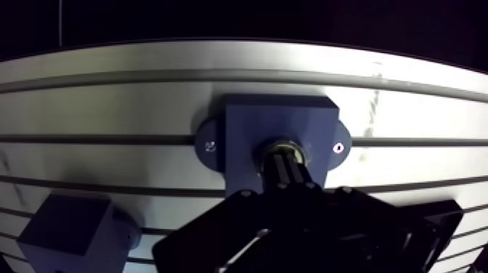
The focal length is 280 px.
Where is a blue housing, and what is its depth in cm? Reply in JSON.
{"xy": [247, 131], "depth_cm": 17.9}
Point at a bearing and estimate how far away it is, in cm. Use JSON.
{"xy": [285, 144], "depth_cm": 17.7}
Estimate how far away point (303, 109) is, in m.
0.172
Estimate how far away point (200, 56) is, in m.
0.181
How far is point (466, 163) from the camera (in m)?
0.225
